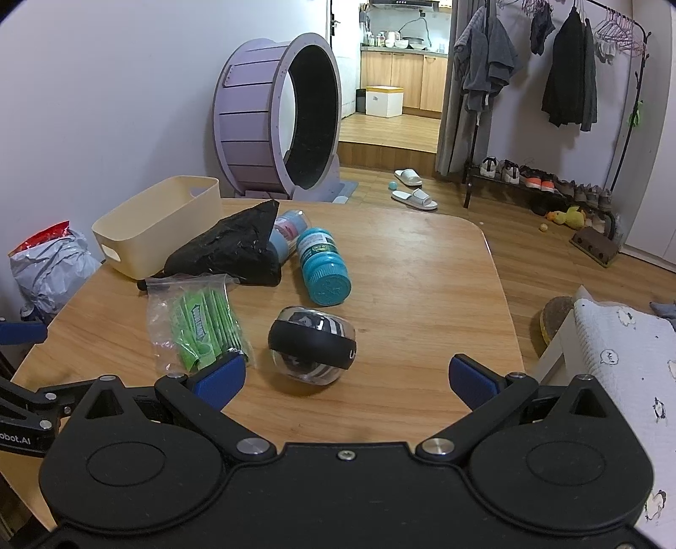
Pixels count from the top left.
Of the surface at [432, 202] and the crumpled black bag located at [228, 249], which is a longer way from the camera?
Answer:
surface at [432, 202]
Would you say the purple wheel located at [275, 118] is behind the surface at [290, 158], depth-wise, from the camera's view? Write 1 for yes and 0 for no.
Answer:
0
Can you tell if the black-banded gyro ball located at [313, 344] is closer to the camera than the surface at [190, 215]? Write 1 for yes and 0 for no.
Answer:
1
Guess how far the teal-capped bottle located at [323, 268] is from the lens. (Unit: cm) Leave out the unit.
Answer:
31.4
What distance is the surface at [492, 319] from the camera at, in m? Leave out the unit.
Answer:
0.318
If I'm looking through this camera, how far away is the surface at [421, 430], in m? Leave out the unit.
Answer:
0.224
